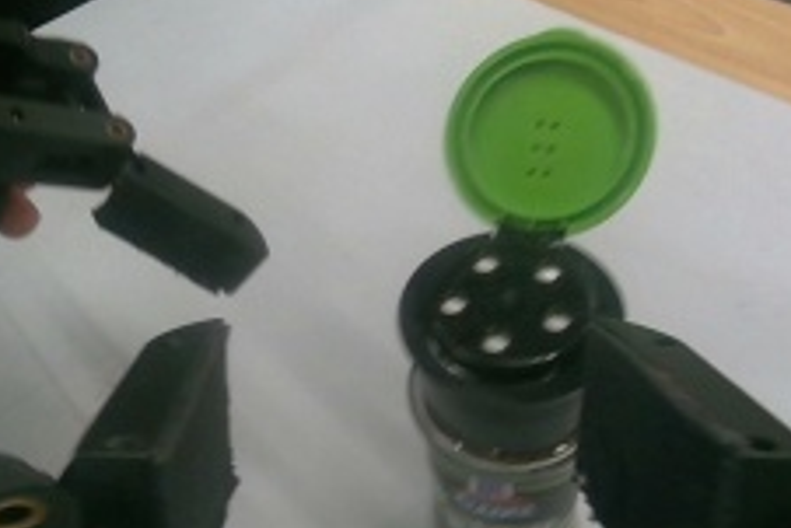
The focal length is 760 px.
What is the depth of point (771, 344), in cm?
24.4
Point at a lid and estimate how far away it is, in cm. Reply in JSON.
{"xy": [554, 103], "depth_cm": 15.3}
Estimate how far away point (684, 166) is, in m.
0.30
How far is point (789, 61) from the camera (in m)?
0.35
